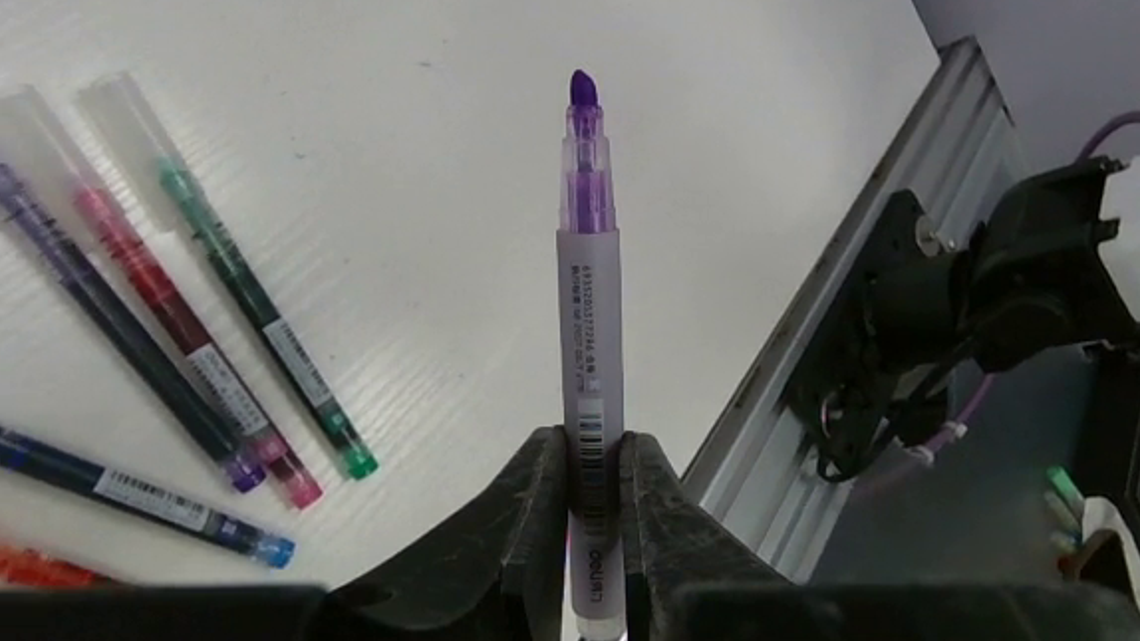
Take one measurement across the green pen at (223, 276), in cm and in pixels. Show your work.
Physical span: about 14.0 cm
Edge pixels: (100, 82), (350, 475)
Span in pixels = sqrt((350 - 100)^2 + (475 - 82)^2) = 466 px
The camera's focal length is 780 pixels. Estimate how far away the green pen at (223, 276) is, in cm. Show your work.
Distance = focal length * physical span / span in pixels = 780 * 14.0 / 466 = 23.4 cm
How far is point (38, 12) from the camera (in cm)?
21.6
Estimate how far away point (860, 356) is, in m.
0.451
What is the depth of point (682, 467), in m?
0.364
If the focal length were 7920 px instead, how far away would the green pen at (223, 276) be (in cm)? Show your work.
Distance = focal length * physical span / span in pixels = 7920 * 14.0 / 466 = 237.9 cm
